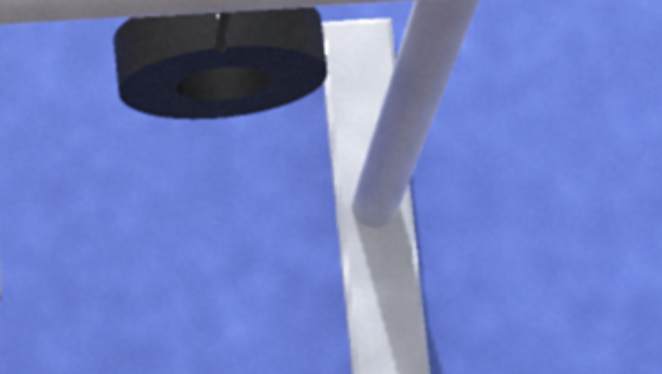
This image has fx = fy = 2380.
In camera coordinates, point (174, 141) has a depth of 97 centimeters.
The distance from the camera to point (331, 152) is 96 centimeters.
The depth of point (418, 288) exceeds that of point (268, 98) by 13 centimeters.
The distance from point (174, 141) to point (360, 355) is 12 centimeters.
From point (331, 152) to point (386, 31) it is 6 centimeters.
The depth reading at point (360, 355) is 94 centimeters.
